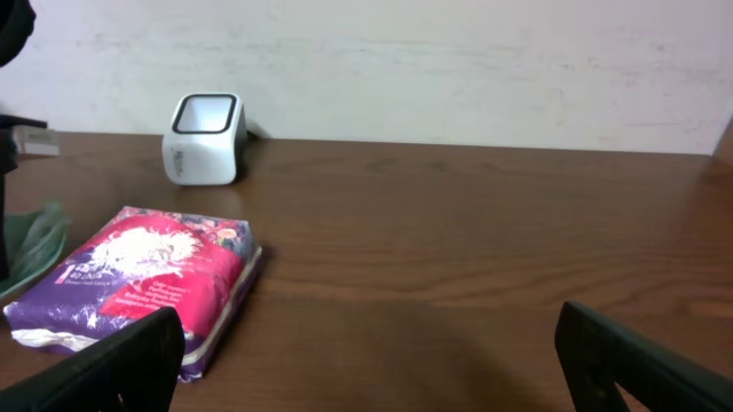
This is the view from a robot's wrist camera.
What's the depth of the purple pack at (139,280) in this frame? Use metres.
0.249 metres, roughly.
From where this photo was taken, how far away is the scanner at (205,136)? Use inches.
About 17.7 inches.
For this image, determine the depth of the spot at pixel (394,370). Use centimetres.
That's 26.2 centimetres.
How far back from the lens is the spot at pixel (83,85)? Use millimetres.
Roughly 571 millimetres.
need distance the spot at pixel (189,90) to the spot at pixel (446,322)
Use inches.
~20.0 inches
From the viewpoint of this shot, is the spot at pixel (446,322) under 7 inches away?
No
